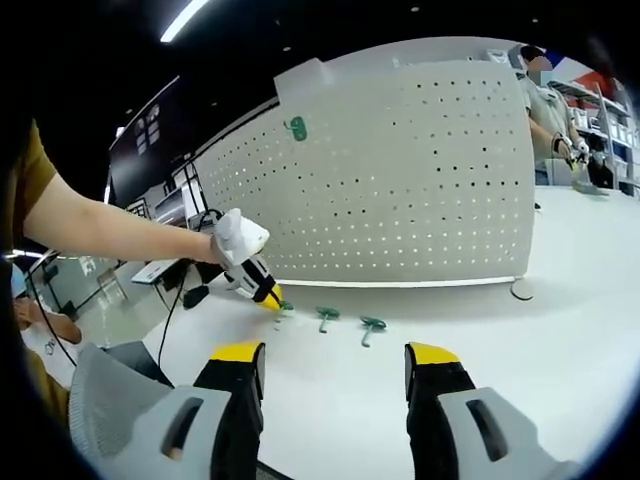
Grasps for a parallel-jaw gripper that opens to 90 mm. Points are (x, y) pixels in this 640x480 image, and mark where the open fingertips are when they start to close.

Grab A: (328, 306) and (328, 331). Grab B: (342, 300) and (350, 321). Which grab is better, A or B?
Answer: A

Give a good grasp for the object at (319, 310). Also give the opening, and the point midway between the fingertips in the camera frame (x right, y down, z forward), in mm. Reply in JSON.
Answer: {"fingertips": [[325, 306], [331, 328]], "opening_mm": 62, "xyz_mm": [-6, 121, 351]}

